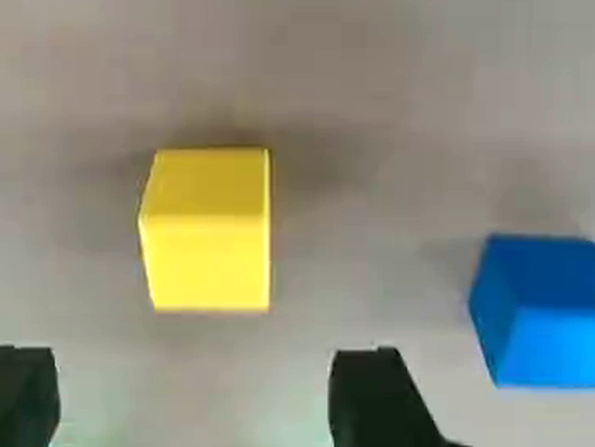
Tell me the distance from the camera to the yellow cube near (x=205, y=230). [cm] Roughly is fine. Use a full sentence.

The yellow cube near (x=205, y=230) sits 24 cm from the camera.

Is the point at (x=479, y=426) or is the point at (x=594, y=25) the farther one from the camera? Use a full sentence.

Of the point at (x=479, y=426) and the point at (x=594, y=25), the more remote from the camera is the point at (x=479, y=426).

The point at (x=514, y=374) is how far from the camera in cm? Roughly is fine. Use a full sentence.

The distance from the camera to the point at (x=514, y=374) comes out to 30 cm.

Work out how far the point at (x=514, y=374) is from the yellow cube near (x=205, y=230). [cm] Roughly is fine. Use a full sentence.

Measured point to point, the point at (x=514, y=374) and the yellow cube near (x=205, y=230) are 15 cm apart.

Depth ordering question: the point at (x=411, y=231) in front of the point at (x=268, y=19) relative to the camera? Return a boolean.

False

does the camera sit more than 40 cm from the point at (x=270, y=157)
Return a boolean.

False

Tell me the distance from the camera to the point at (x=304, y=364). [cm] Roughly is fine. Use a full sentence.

The distance between the lens and the point at (x=304, y=364) is 37 cm.

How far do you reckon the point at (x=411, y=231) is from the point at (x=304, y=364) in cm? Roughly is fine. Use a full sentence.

The straight-line distance between the point at (x=411, y=231) and the point at (x=304, y=364) is 11 cm.

